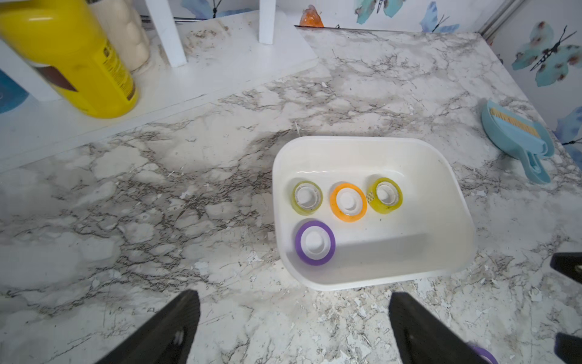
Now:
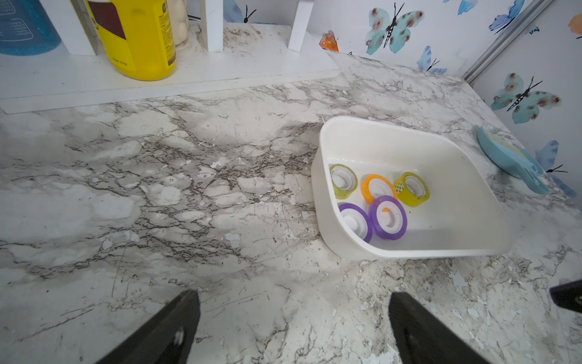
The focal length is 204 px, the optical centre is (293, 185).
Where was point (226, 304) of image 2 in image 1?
hidden
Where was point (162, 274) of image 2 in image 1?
[141, 305]
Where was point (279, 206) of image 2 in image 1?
[245, 229]
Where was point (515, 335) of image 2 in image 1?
[475, 335]
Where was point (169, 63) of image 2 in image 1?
[129, 98]
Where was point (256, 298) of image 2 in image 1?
[222, 319]
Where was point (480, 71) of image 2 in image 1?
[503, 20]
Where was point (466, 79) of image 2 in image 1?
[483, 34]
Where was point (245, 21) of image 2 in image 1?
[214, 12]
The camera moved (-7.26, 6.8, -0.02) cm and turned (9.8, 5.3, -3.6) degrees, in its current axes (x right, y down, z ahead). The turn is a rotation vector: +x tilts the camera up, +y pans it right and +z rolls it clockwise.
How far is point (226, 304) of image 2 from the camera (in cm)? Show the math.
Same point in image 1: hidden, so can't triangulate
Depth by eye ~ 18.1 cm
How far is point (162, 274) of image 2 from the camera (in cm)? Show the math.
Same point in image 1: (141, 305)
Lens distortion: small, but non-square pixels can throw off triangulation
Depth by eye ~ 17.7 cm
